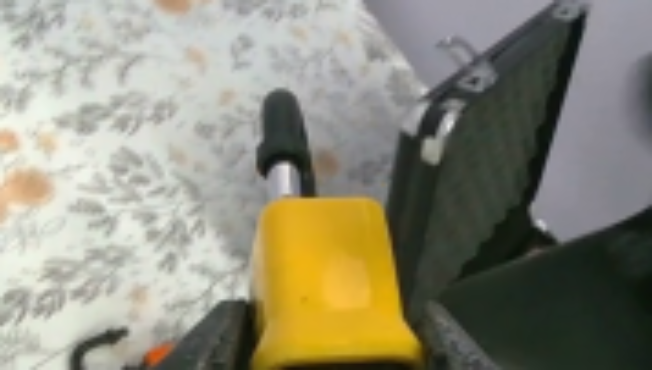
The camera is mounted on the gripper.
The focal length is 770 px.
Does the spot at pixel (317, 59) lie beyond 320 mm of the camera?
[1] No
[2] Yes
2
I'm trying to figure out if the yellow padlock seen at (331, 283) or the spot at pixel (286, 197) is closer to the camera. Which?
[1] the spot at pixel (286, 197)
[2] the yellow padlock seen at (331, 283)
2
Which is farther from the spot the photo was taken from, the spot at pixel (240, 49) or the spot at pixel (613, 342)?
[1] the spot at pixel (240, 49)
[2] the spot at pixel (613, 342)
1
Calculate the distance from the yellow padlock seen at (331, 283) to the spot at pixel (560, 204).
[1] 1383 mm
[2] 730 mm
2
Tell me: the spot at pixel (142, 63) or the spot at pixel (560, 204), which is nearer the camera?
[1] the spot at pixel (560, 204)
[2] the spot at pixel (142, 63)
2
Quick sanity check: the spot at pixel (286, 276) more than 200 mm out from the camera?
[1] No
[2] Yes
1
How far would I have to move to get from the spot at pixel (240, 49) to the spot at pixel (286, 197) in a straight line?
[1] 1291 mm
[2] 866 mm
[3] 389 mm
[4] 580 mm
4
